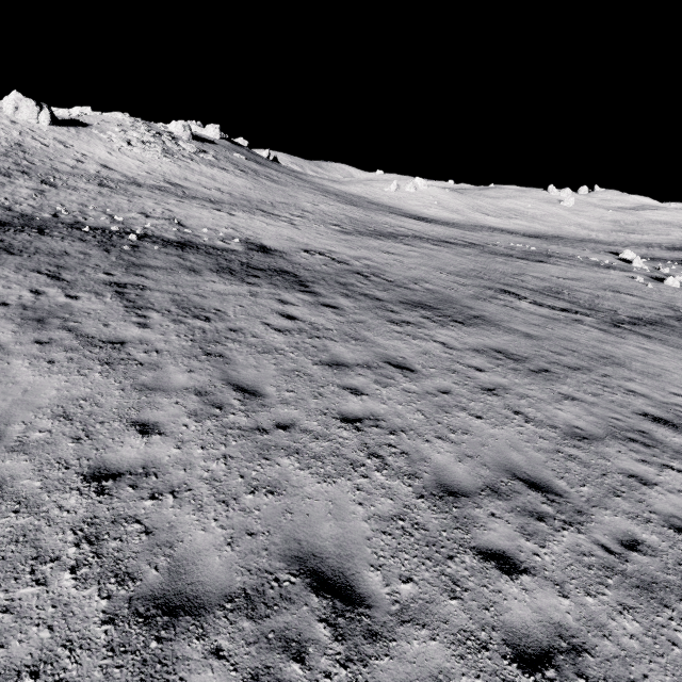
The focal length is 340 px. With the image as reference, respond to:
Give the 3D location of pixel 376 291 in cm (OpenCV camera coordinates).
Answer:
(155, -216, 1484)

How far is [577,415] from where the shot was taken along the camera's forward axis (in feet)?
27.5

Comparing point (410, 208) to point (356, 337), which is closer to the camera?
point (356, 337)

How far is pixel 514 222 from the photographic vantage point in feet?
234

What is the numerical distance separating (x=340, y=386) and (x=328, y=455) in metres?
2.19

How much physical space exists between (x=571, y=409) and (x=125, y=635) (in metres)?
9.54

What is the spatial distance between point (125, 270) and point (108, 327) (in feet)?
15.6

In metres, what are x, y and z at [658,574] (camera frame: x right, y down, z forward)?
(4.52, 3.34, 4.86)

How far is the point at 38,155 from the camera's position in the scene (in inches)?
1131

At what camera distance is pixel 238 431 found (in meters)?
6.08

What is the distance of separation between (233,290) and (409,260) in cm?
1298

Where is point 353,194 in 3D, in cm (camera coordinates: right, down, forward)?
(241, -2879, 6700)

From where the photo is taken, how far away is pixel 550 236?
5941 centimetres

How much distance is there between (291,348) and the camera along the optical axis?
9.07m

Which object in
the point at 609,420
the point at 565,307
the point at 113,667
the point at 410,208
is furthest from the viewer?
the point at 410,208

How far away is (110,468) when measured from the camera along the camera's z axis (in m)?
5.00

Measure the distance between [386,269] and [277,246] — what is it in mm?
6311

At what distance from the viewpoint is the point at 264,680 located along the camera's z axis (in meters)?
3.23

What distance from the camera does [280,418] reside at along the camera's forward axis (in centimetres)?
656

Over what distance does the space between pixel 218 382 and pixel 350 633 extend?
505 centimetres

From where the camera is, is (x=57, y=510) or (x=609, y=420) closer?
(x=57, y=510)

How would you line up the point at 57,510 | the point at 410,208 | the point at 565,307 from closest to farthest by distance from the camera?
the point at 57,510, the point at 565,307, the point at 410,208

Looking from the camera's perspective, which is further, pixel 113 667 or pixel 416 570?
pixel 416 570
